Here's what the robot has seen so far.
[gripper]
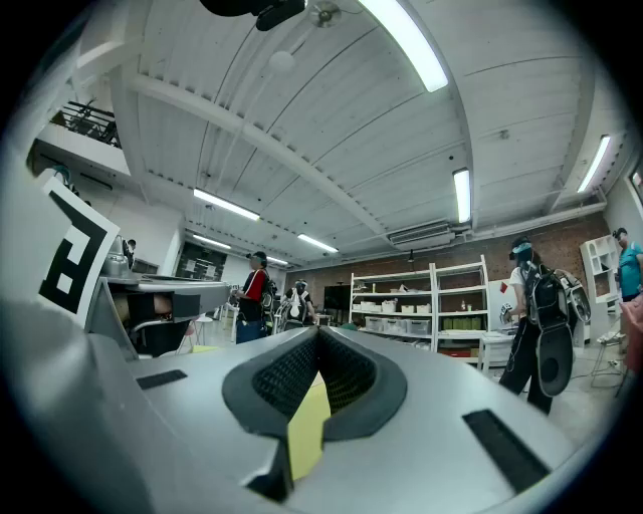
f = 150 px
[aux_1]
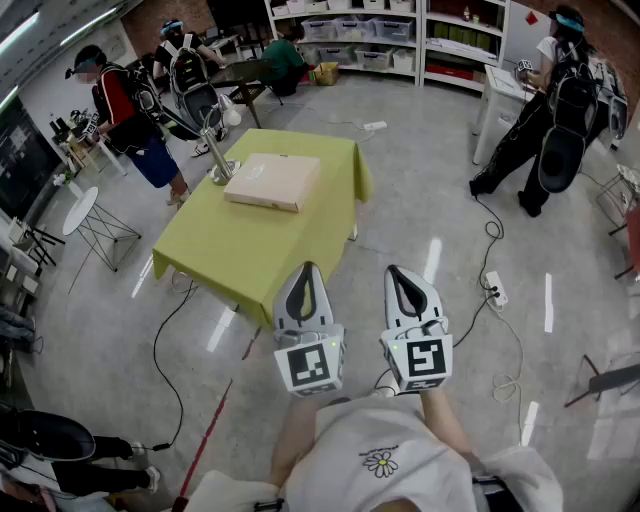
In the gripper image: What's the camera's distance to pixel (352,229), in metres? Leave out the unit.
3.59

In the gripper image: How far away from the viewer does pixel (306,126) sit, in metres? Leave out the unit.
1.41

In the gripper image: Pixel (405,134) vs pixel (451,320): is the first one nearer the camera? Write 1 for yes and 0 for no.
1

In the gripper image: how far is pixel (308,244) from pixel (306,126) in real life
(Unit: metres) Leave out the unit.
3.56

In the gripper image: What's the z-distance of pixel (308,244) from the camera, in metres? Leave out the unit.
4.77

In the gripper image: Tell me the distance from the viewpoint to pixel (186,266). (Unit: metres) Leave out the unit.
4.30

